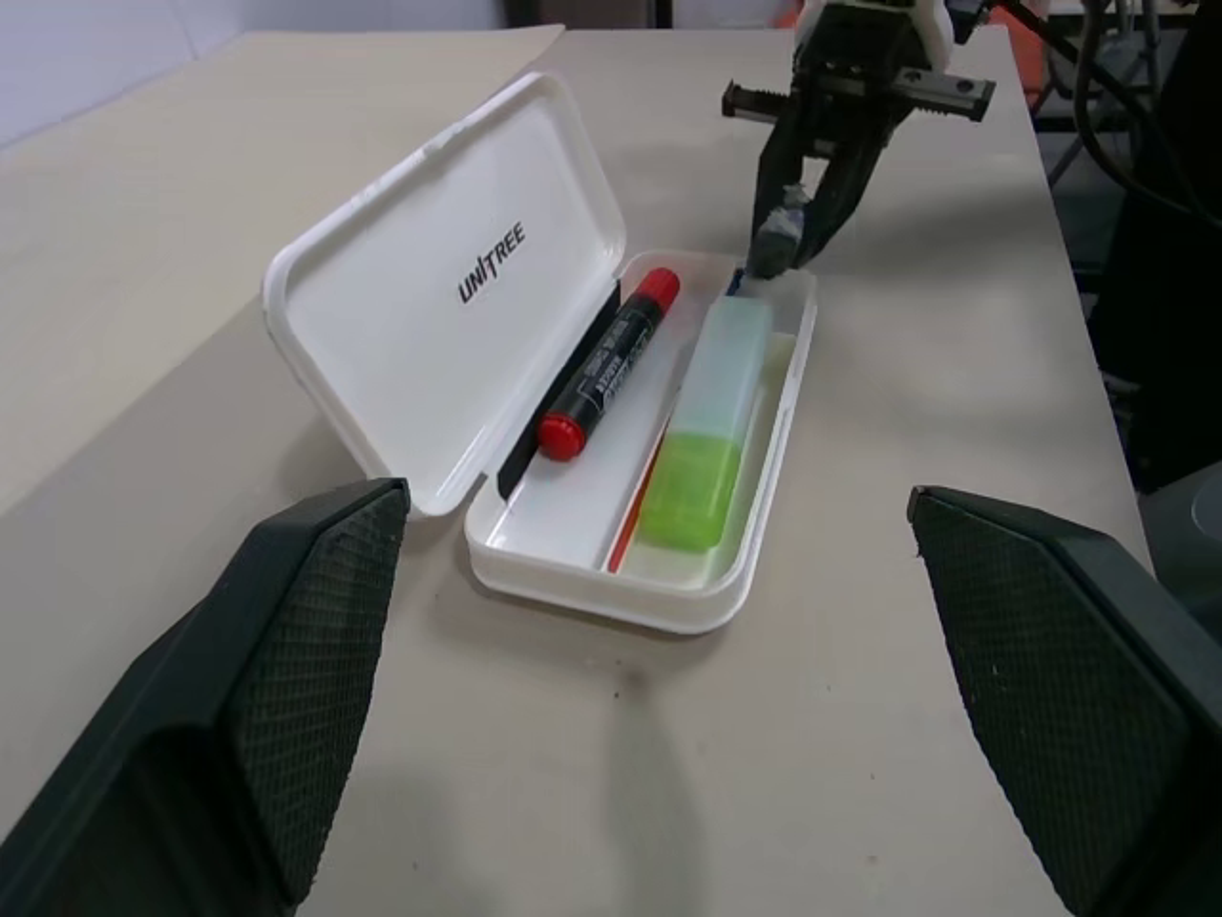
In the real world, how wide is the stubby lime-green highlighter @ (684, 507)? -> roughly 25 millimeters
